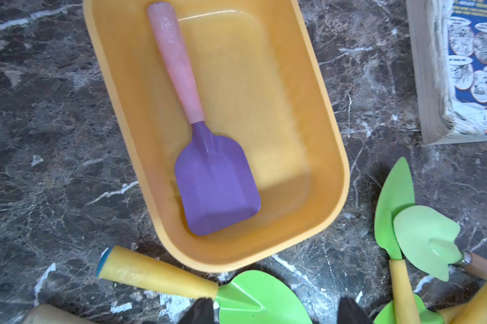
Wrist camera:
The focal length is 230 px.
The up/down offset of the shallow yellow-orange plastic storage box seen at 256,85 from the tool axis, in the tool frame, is 0.064 meters up.
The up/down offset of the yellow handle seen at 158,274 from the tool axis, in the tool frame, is 0.069 meters down.
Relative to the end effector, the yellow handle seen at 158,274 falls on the left.
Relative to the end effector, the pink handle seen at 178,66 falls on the left.
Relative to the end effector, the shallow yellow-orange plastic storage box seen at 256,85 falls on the left.
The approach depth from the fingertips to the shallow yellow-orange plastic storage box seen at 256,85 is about 0.202 meters.
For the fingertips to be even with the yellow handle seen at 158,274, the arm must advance 0.079 meters.
